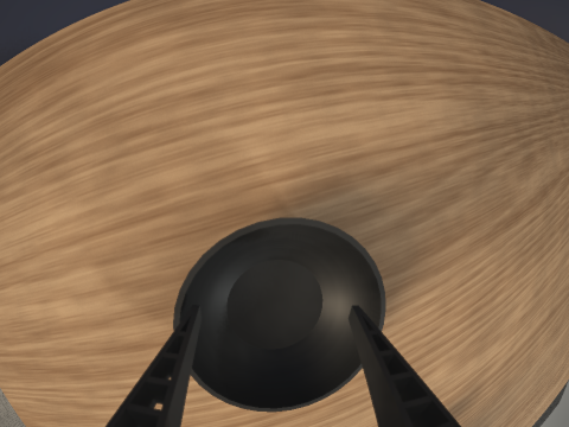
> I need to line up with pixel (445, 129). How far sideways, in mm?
right 135
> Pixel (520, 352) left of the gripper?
no
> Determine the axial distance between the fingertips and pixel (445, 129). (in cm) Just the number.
9.0
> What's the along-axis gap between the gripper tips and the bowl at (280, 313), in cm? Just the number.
2.9
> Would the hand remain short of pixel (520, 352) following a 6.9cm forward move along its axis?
no
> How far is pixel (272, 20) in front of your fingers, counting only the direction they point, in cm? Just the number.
9.7
